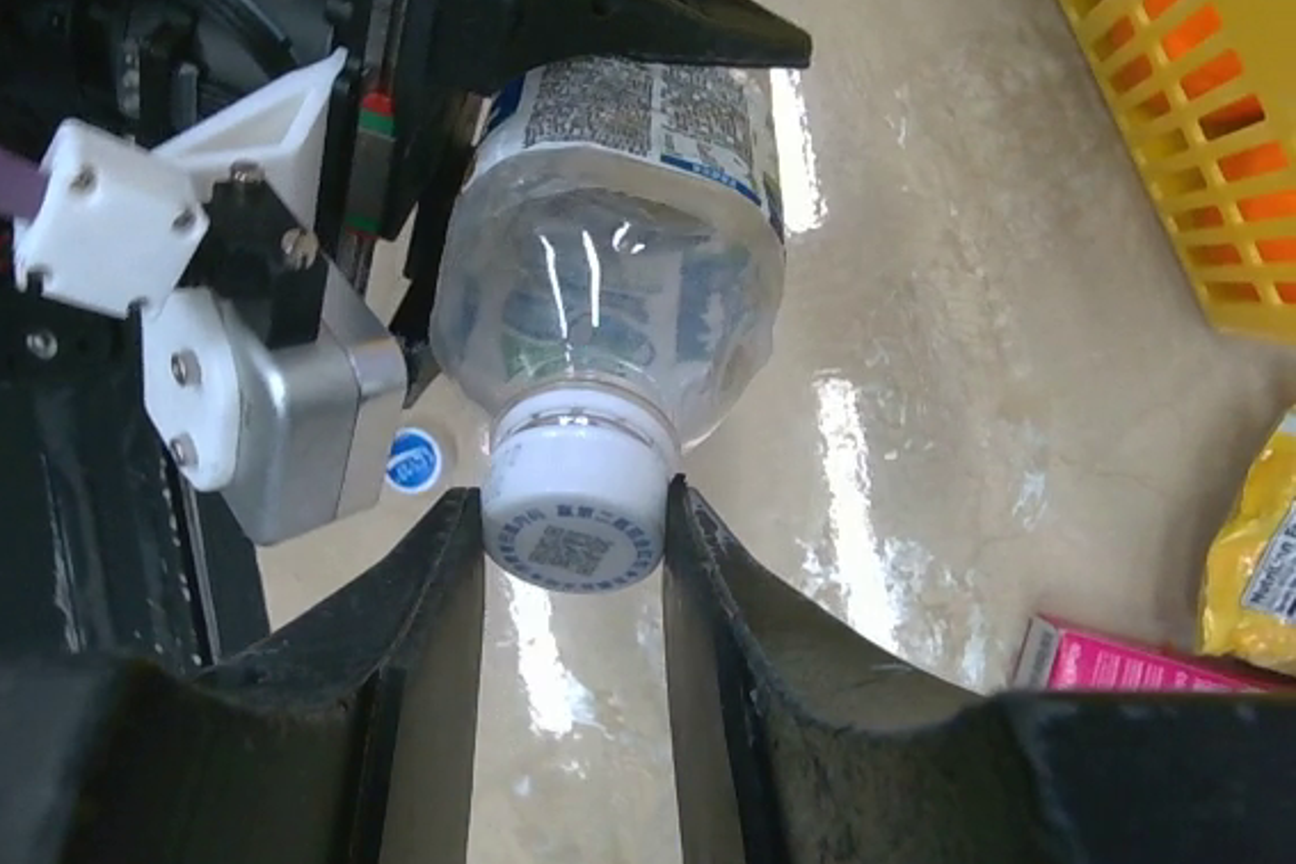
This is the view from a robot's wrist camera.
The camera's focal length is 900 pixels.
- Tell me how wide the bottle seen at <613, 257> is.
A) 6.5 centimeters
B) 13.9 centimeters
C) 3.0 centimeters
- A) 6.5 centimeters
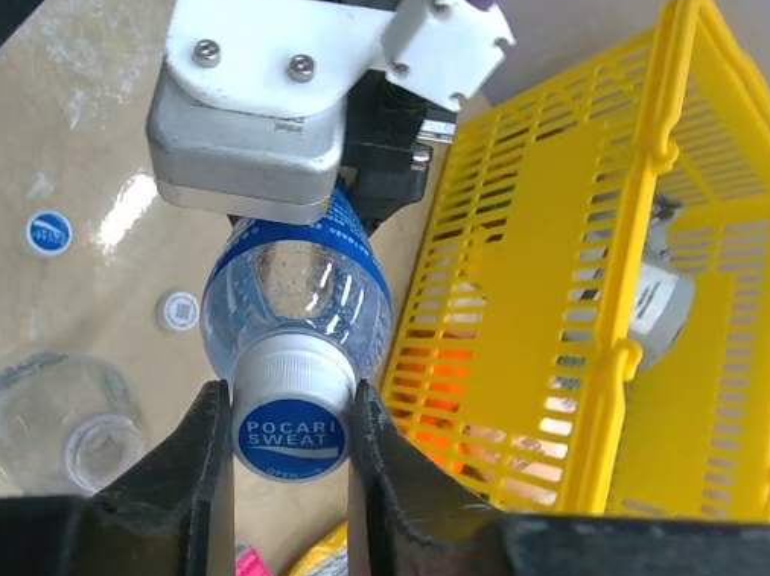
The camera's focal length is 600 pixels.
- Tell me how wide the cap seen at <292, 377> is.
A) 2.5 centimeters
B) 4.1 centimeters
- A) 2.5 centimeters
